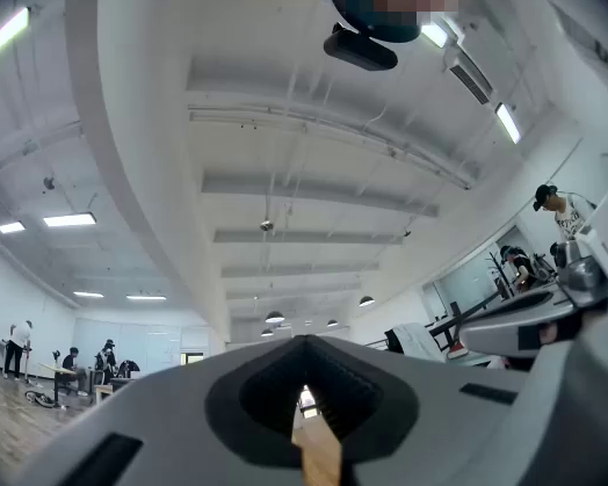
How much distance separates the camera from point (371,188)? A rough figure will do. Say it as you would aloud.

Three hundred twenty-seven centimetres.

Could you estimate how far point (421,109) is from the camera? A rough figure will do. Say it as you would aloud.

One hundred ninety-four centimetres.

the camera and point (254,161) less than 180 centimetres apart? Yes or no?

No.

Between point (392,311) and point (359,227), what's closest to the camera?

Point (359,227).

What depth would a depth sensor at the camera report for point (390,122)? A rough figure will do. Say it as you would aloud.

Two hundred eleven centimetres.

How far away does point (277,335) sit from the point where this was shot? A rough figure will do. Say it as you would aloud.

Six hundred sixteen centimetres.

